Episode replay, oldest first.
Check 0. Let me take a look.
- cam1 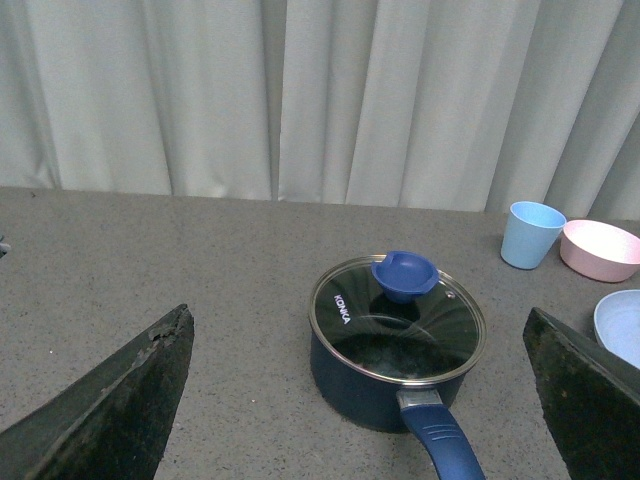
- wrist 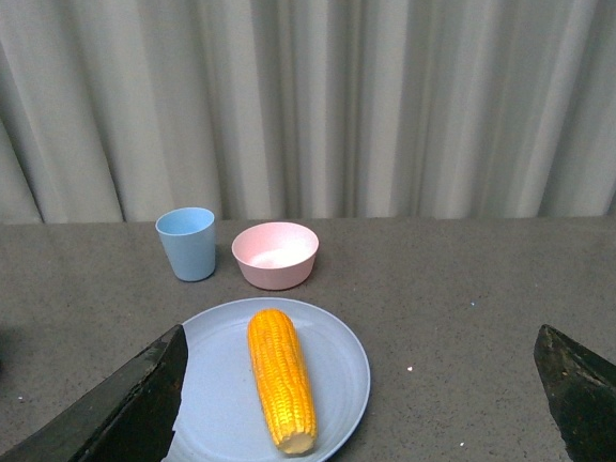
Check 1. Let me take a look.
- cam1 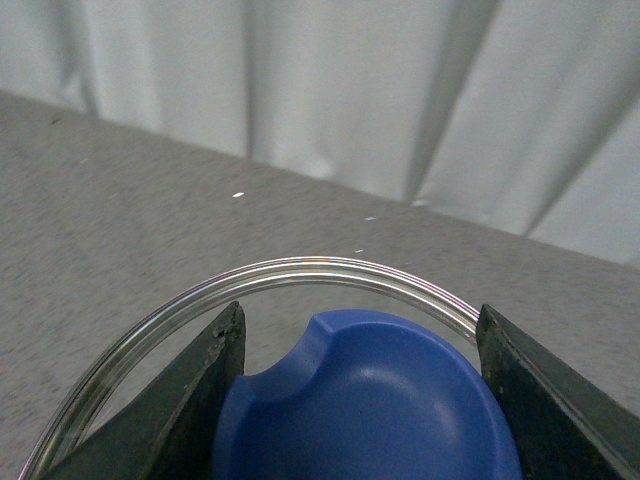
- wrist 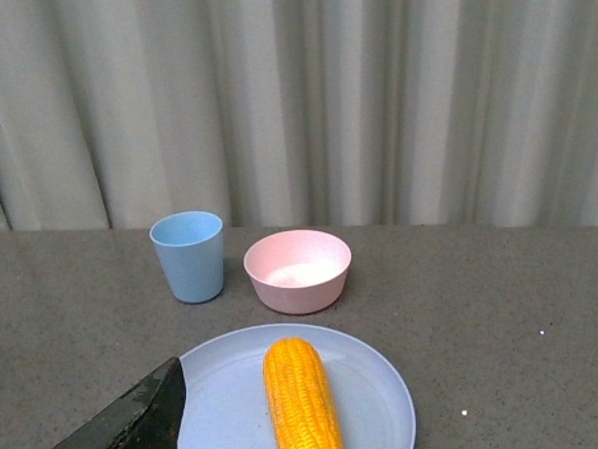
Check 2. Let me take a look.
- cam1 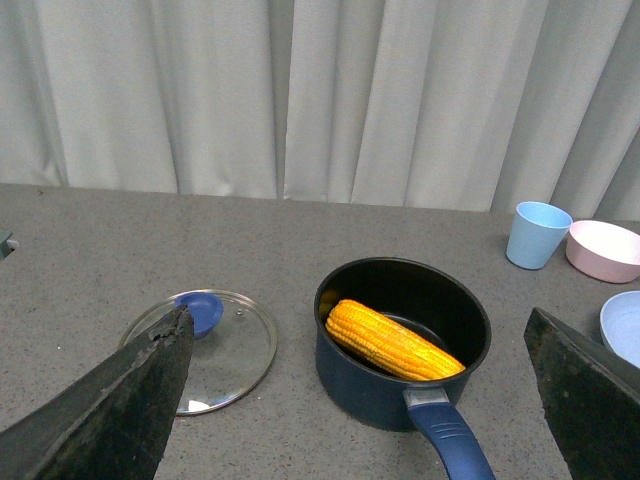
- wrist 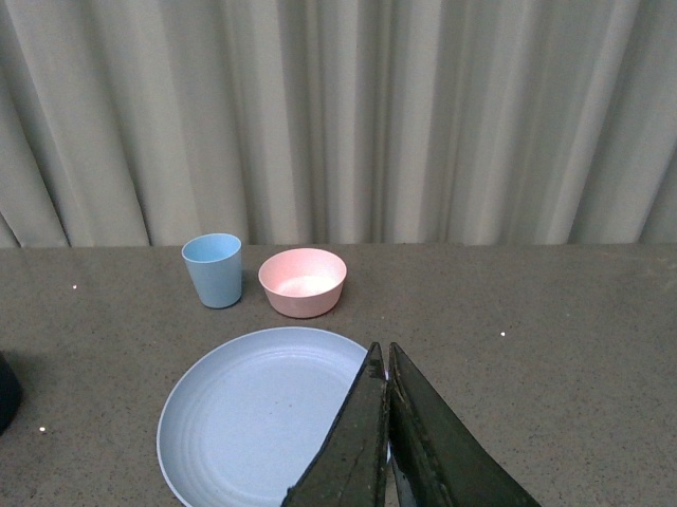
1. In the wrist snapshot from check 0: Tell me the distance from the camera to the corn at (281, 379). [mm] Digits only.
376
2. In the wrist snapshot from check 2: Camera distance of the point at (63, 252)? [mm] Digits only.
719
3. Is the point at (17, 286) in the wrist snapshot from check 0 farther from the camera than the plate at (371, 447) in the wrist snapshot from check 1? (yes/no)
yes
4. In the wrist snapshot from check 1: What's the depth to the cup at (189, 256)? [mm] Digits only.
561
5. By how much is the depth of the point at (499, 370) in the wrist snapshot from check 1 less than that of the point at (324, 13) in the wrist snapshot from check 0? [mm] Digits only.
138
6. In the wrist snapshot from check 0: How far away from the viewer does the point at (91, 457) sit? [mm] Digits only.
65
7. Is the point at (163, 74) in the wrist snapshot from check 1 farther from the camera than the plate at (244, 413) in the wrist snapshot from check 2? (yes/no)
yes
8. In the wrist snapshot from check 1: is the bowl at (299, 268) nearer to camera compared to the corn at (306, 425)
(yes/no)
no
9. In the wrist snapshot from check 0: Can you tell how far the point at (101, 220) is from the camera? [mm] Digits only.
756
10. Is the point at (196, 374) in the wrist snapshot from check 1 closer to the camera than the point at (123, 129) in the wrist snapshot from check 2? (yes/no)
yes
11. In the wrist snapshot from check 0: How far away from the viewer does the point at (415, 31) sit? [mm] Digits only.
621
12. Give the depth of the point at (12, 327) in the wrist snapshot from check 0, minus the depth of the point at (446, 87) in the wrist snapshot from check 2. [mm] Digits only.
-106
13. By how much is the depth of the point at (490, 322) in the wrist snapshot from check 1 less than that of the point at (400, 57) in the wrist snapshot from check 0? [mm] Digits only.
102
